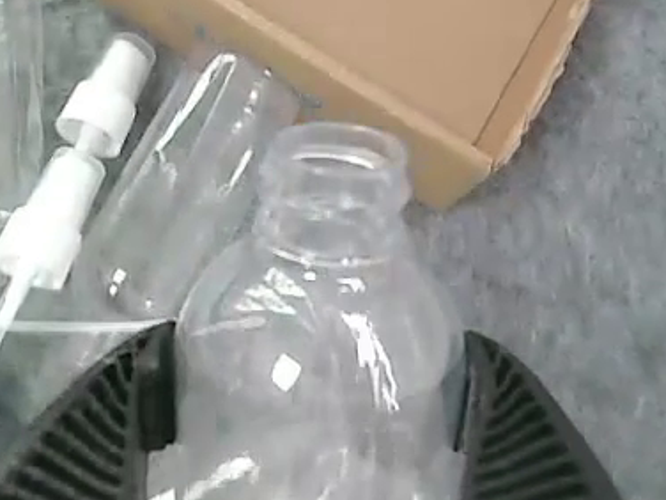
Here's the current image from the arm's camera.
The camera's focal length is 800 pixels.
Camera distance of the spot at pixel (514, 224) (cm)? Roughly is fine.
31 cm.
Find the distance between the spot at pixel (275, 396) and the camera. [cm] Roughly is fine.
13 cm.
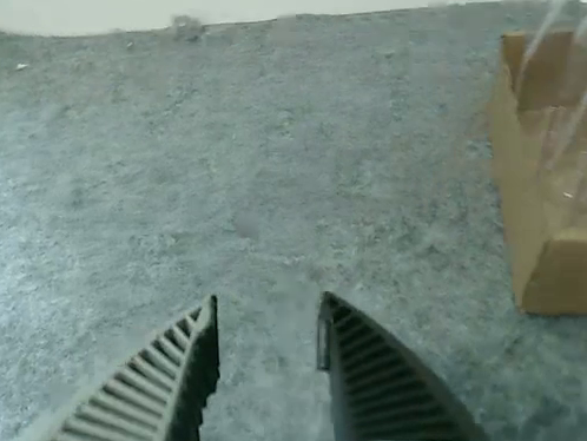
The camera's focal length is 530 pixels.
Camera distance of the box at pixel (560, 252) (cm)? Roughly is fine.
21 cm.
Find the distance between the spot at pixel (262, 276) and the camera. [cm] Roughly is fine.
27 cm.
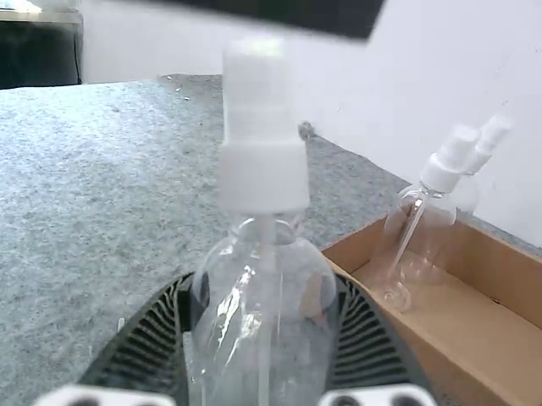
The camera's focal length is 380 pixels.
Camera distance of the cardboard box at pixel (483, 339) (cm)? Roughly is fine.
29 cm.
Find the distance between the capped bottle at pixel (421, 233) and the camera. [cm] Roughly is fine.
30 cm.
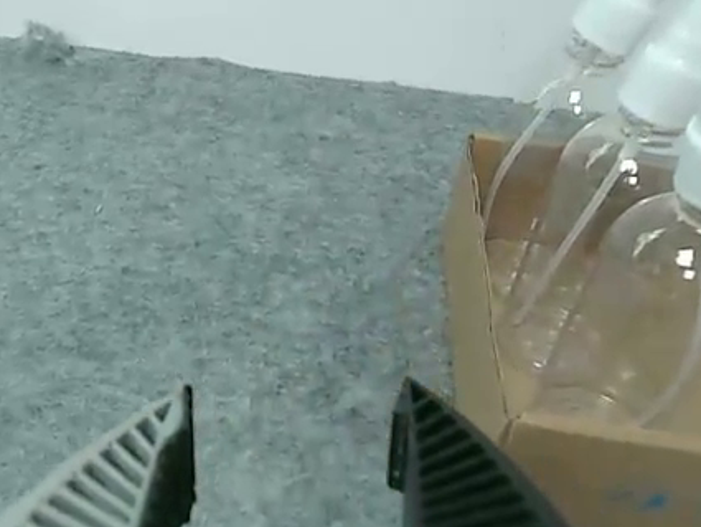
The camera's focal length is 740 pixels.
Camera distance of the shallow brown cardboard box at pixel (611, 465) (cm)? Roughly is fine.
22 cm.
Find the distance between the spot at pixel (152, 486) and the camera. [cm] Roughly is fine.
10 cm.
